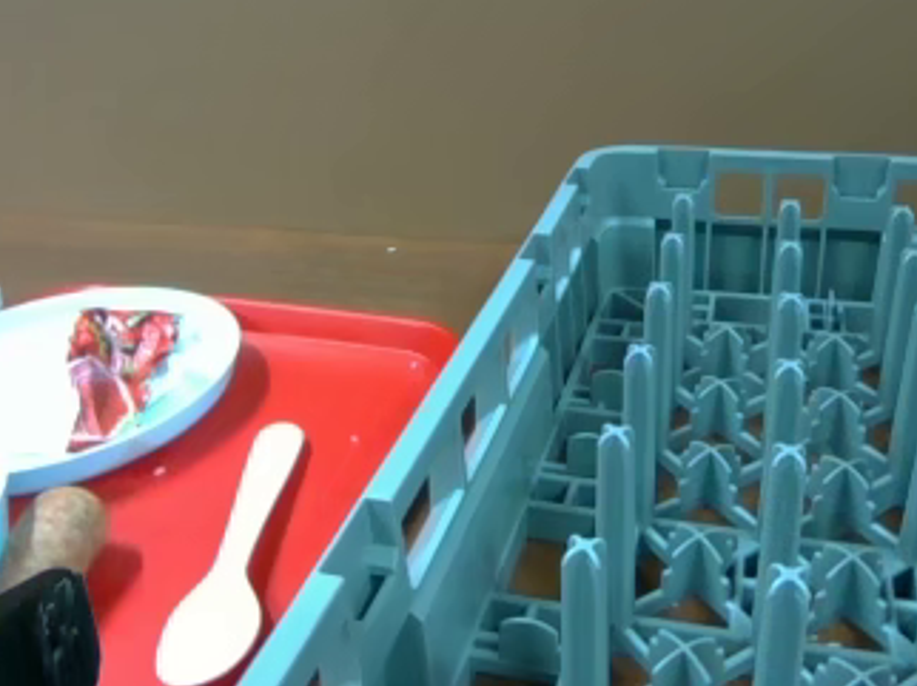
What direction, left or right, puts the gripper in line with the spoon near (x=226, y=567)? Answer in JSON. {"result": "left"}
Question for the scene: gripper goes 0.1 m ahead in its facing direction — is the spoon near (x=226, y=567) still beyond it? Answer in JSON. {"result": true}
